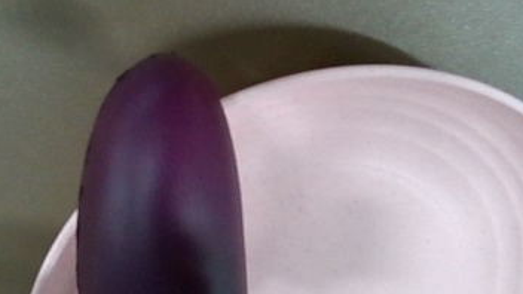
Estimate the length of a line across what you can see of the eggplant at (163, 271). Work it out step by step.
True size: about 3.6 cm
Edge pixels: (78, 278), (244, 266)
Size in the image = sqrt((244 - 78)^2 + (278 - 266)^2) = 166 px
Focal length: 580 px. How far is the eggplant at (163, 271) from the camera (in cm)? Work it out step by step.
Distance from the camera = focal length * true size / size in the image = 580 * 3.6 / 166 = 12.6 cm
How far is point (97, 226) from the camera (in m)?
0.119
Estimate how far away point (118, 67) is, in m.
0.170
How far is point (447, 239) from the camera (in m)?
0.204
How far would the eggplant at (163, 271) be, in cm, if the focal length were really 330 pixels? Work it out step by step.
Distance from the camera = focal length * true size / size in the image = 330 * 3.6 / 166 = 7.2 cm
